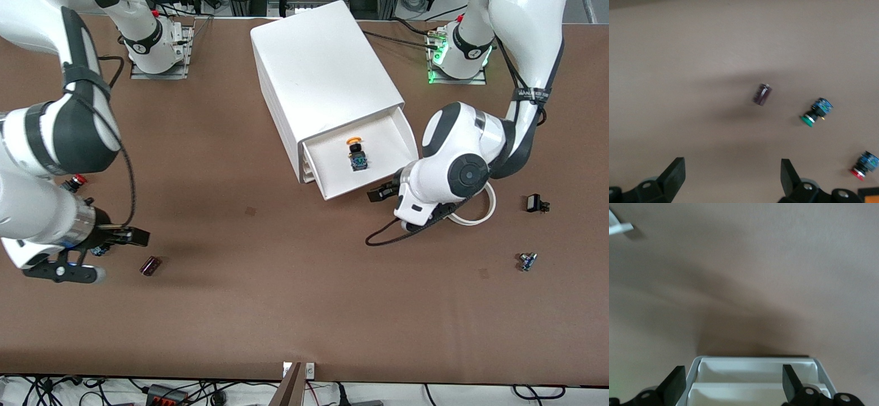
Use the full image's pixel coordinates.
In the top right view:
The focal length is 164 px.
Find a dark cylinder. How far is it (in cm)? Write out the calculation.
Pixel: (762, 94)
Opposite edges: (757, 104), (767, 84)
Span in the image = √((767 − 757)² + (104 − 84)²) = 22 px
Physical span ≈ 5.7 cm
Distance = focal length × physical span / span in the image = 164 × 5.7 / 22 = 42.5 cm
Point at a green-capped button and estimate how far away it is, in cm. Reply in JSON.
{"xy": [814, 114], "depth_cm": 42.7}
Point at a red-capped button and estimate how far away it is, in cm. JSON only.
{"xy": [862, 166], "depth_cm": 46.3}
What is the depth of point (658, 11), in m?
0.396
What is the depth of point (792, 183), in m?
0.113
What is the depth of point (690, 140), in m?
0.466
